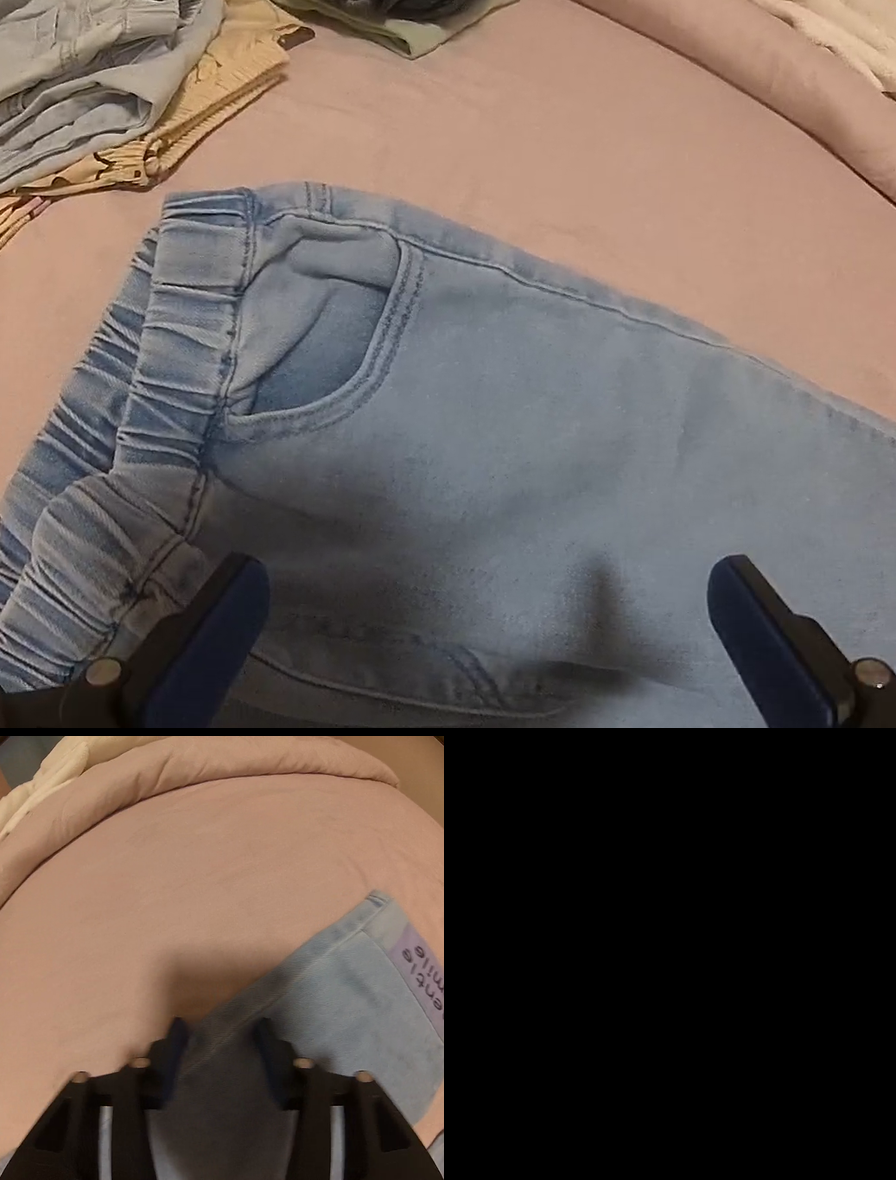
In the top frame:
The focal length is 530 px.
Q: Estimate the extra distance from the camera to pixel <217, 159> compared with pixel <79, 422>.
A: 3.7 inches
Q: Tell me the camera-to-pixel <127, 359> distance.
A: 5.8 inches
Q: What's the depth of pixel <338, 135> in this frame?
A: 9.9 inches
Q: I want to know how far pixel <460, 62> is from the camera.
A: 12.2 inches
